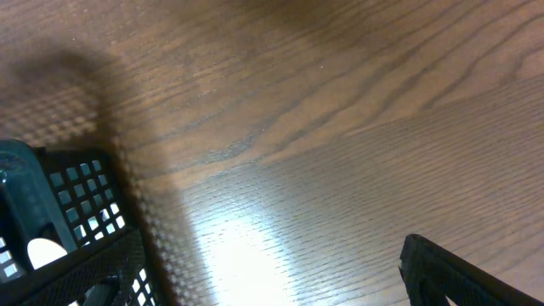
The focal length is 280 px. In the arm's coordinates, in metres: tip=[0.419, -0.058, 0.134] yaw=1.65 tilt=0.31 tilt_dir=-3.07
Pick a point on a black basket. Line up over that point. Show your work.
Black basket: pixel (66, 206)
Where the gripper would land: (270, 172)
Gap right in the picture ≈ -0.125 m
Gap up in the picture ≈ -0.009 m
Picture right, in the arm's axes = (cos(yaw), sin(yaw)) = (cos(1.65), sin(1.65)) = (-0.079, 0.997)
Picture up, in the arm's axes = (-sin(yaw), cos(yaw)) = (-0.997, -0.079)
Move = gap right × picture right + gap up × picture up = -0.125 × (-0.079, 0.997) + (-0.009) × (-0.997, -0.079) = (0.019, -0.124) m
Target = tip + move = (0.419, -0.058) + (0.019, -0.124) = (0.438, -0.182) m
Length of the move = √(0.019² + (-0.124)²) = 0.125 m
Lined up before moving (within 0.02 m)? 0.125 ≥ 0.02, so no
